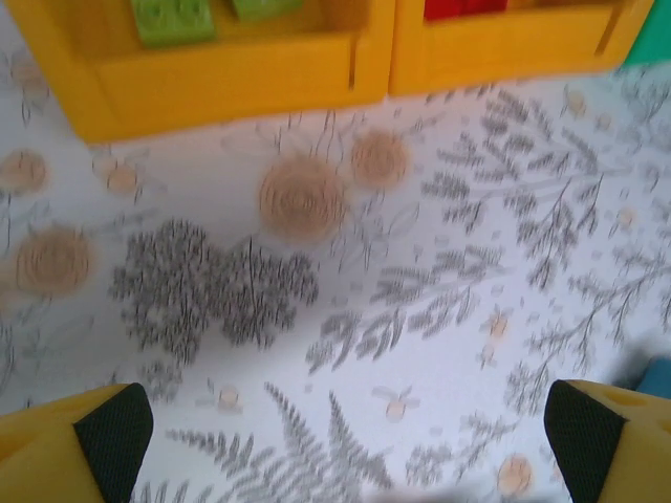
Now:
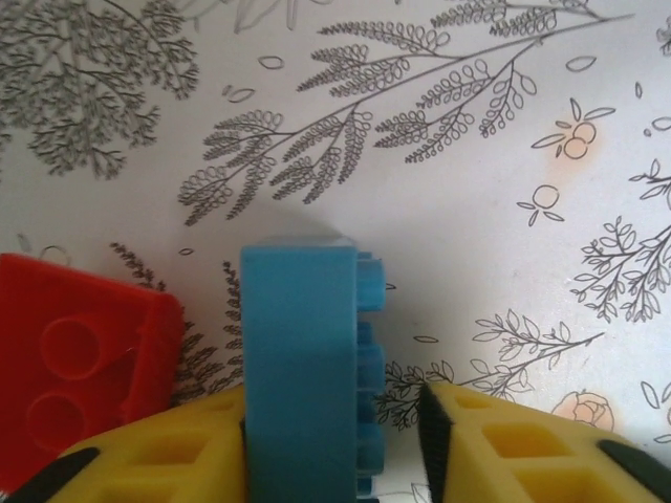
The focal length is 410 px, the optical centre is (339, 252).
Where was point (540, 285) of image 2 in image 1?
[489, 398]
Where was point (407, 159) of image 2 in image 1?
[423, 336]
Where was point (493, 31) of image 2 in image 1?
[459, 275]
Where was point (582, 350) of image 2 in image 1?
[511, 432]
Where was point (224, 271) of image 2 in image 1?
[329, 399]
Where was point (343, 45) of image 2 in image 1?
[391, 279]
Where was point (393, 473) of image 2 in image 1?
out of view
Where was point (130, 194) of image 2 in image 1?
[278, 356]
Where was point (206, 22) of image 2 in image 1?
[323, 266]
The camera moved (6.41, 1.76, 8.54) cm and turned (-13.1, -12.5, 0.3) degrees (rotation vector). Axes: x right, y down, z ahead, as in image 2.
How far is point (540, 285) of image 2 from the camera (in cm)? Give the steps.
Match in image 1: (489, 398)
Lens distortion: small
With the camera's turn undone = (489, 398) rotated by (13.1, 12.5, -0.3) degrees = (590, 307)
Parallax in x = 590 − 540 = 50 px
Pixels from centre = 590 − 339 = 251 px
Depth = (focal length × move right − pixels from centre × move ahead) / parallax = (410 × 6.41 − 251 × 8.54) / 50 = (2628.1 − 2143.54) / 50 = 484.56 / 50 = 9.7 cm
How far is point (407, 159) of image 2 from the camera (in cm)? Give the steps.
Match in image 1: (423, 336)
Lens distortion: small
With the camera's turn undone = (423, 336) rotated by (13.1, 12.5, -0.3) degrees = (520, 243)
Parallax in x = 520 − 407 = 113 px
Pixels from centre = 520 − 339 = 181 px
Depth = (focal length × move right − pixels from centre × move ahead) / parallax = (410 × 6.41 − 181 × 8.54) / 113 = (2628.1 − 1545.74) / 113 = 1082.36 / 113 = 9.6 cm
